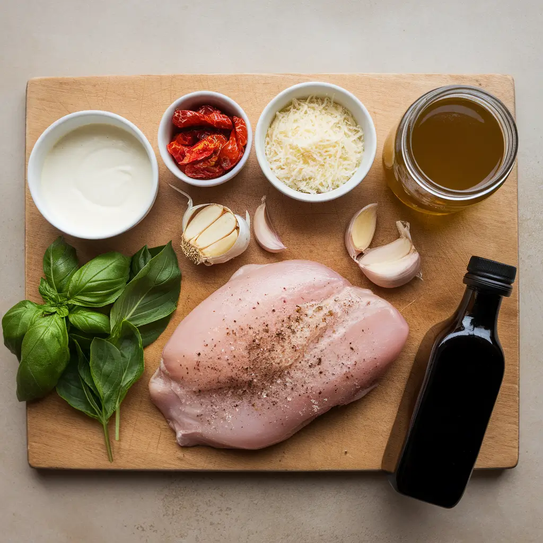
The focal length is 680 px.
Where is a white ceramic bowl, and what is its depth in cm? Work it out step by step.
Position in the image: (60, 133)
Endpoints: (36, 141), (154, 203)
Apparent span = sqrt((154 - 36)^2 + (203 - 141)^2) = 133 px
Real span ≈ 9.2 cm
Distance from the camera = focal length * real span / apparent span = 680 * 9.2 / 133 = 47.0 cm
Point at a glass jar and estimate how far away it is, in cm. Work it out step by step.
Position in the image: (415, 176)
Endpoints: (394, 193), (506, 108)
Apparent span = sqrt((506 - 394)^2 + (193 - 108)^2) = 141 px
Real span ≈ 9.4 cm
Distance from the camera = focal length * real span / apparent span = 680 * 9.4 / 141 = 45.3 cm
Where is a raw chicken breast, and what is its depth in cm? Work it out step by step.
Position in the image: (273, 356)
Endpoints: (156, 403), (390, 306)
Apparent span = sqrt((390 - 156)^2 + (403 - 306)^2) = 253 px
Real span ≈ 18.2 cm
Distance from the camera = focal length * real span / apparent span = 680 * 18.2 / 253 = 48.9 cm
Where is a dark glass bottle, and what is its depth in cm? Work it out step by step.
Position in the image: (457, 391)
Endpoints: (425, 499), (492, 261)
Apparent span = sqrt((492 - 425)^2 + (499 - 261)^2) = 247 px
Real span ≈ 16.8 cm
Distance from the camera = focal length * real span / apparent span = 680 * 16.8 / 247 = 46.3 cm
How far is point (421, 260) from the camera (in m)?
0.510
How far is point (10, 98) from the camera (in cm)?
53.7
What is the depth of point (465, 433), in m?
0.460
